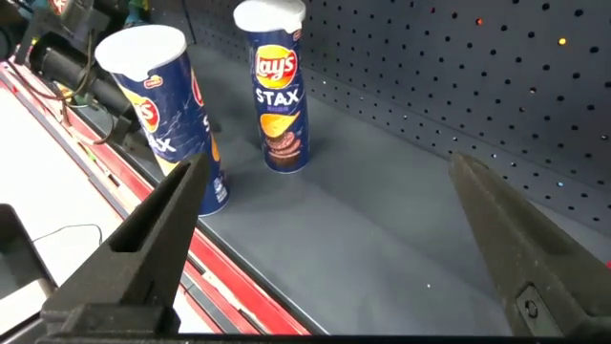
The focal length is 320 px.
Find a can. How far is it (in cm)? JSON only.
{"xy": [140, 53], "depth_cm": 22.6}
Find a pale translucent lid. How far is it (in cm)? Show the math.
Location: (262, 15)
Endpoints: (234, 16), (305, 16)
Apparent size = 305 − 234 = 71 px
Physical size ≈ 6.5 cm
Distance = focal length × physical size ÷ apparent size = 320 × 6.5 ÷ 71 = 29.3 cm
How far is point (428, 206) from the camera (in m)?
0.385
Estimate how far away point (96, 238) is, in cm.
136.9
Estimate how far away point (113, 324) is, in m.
0.061
